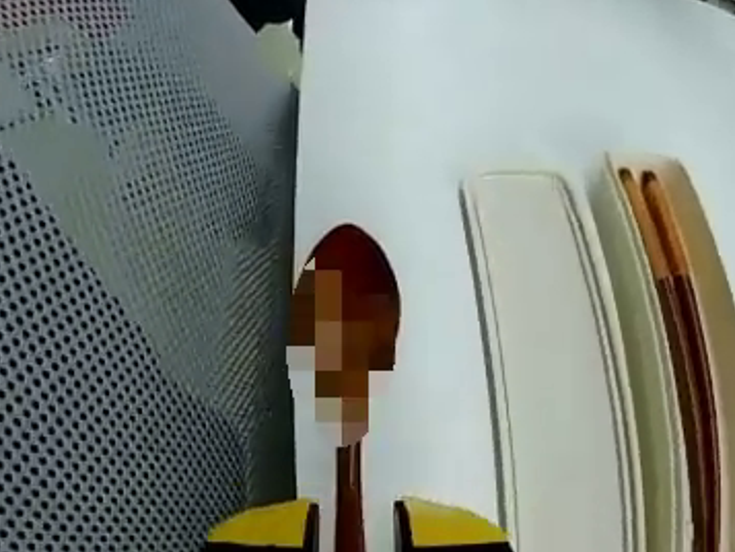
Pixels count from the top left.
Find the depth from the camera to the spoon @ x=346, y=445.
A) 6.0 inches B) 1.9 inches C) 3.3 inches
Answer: A)
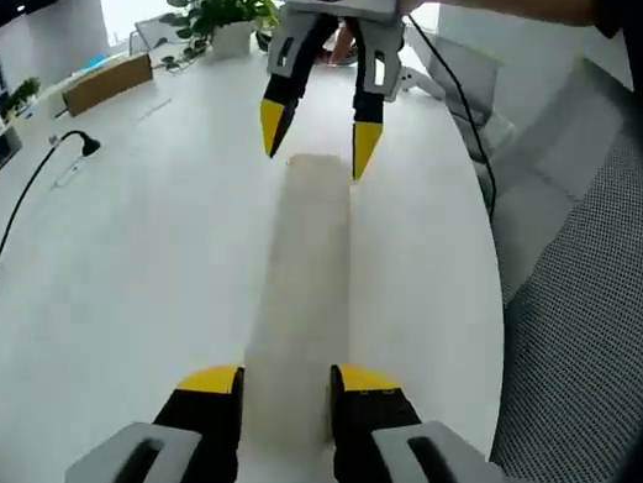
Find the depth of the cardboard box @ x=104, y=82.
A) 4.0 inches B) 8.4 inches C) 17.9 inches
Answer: C)
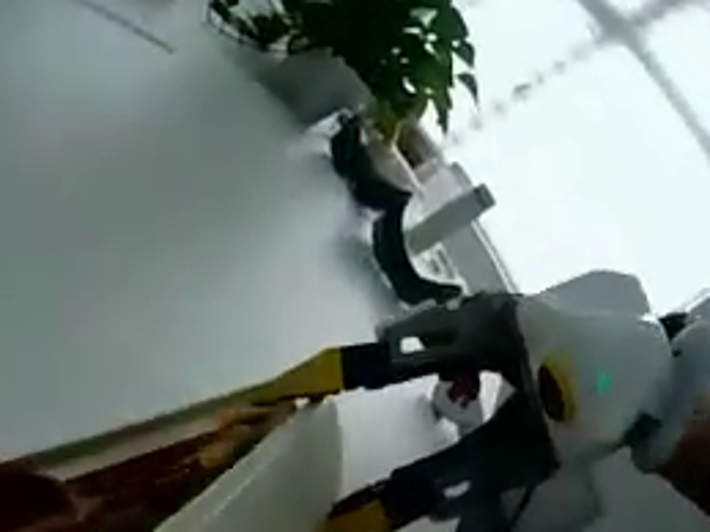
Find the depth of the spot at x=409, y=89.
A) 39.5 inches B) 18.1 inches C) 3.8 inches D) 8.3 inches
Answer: A)
